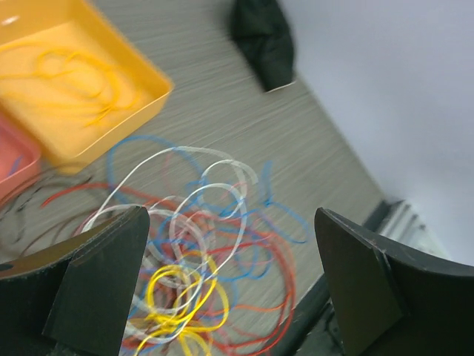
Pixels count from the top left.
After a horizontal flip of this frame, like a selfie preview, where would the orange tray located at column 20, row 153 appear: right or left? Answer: right
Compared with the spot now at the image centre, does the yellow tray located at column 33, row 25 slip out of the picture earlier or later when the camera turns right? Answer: earlier
